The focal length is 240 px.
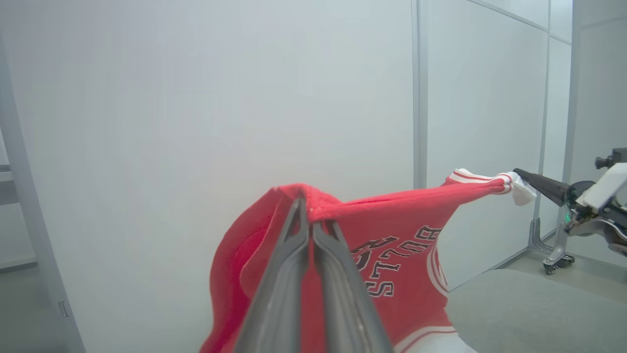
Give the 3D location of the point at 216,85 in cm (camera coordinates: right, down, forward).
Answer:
(-18.6, -16.7, 47.3)

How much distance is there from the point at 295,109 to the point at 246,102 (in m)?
0.111

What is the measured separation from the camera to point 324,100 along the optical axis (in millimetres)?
590

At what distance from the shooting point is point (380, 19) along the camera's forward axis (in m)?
0.631

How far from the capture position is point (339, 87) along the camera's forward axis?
0.605 metres

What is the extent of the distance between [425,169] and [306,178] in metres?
0.433

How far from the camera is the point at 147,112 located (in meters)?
0.424

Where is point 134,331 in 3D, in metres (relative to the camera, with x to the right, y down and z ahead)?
(-0.353, 0.320, 0.467)

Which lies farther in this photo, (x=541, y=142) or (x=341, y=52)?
(x=541, y=142)

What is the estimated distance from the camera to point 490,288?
586mm

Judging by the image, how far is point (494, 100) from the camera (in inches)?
35.28

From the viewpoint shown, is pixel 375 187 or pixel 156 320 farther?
pixel 375 187

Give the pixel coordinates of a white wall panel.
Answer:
(196,98)

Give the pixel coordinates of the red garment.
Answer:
(392, 230)

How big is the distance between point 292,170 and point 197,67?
28.6 centimetres

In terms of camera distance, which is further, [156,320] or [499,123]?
[499,123]

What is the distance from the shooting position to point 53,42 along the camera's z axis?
351mm

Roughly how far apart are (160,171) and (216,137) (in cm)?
11.8

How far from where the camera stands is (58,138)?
14.55 inches
